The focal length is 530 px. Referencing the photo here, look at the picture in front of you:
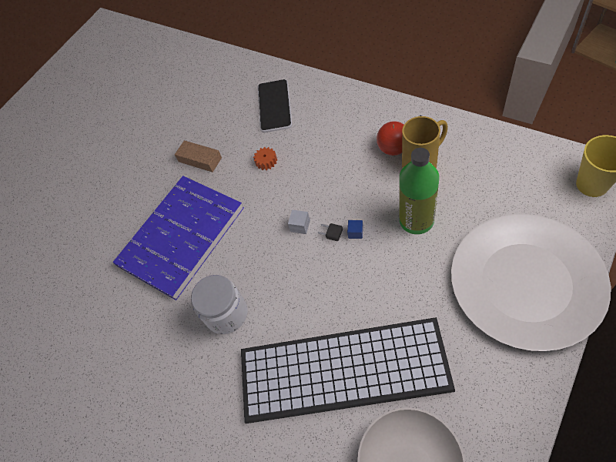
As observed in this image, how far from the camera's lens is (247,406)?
0.92 meters

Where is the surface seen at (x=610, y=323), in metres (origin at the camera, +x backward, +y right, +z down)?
(-1.328, 0.758, 0.232)

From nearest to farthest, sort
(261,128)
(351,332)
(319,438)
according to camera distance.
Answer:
(319,438), (351,332), (261,128)

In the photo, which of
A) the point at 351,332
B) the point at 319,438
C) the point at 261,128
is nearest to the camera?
the point at 319,438

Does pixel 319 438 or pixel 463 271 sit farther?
pixel 463 271

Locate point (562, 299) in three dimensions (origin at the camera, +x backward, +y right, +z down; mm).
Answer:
(-937, 449, 120)

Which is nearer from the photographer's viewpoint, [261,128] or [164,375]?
[164,375]

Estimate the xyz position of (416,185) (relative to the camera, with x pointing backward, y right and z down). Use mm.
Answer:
(-915, 188, -79)

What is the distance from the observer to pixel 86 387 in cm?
98.9

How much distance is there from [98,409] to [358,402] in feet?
1.55

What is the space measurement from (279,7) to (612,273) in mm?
1991

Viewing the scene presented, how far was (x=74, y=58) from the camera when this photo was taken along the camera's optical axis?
147.8cm

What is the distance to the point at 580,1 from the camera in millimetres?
2032

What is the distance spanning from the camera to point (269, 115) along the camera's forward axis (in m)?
1.25

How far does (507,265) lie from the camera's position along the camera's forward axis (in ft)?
3.23

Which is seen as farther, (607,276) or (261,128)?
(261,128)

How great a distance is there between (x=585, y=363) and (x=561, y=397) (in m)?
0.67

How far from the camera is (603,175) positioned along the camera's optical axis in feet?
3.13

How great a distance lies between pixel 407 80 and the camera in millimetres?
2359

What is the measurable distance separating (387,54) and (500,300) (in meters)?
1.78

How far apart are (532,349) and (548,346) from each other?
2.8 cm

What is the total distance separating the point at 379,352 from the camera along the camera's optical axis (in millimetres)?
924

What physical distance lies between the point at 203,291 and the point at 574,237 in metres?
0.68
